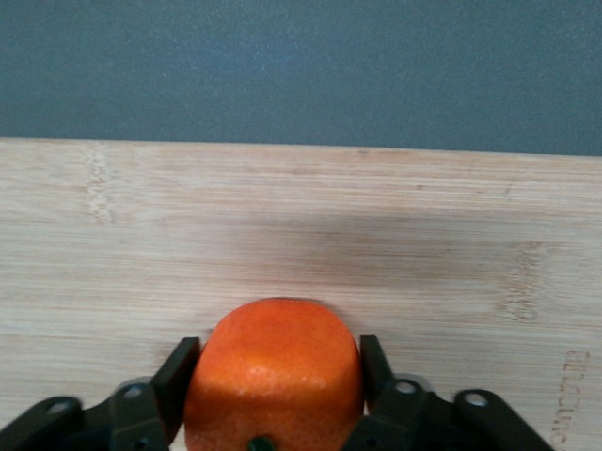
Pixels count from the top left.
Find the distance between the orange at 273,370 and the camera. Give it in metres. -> 0.120 metres.
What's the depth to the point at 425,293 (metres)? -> 0.157 metres.
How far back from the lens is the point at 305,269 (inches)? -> 6.2 inches.
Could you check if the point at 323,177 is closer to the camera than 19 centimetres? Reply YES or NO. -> YES.
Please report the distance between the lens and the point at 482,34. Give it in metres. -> 0.146 metres.
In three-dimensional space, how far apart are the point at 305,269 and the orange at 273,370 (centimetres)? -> 4.9 centimetres.
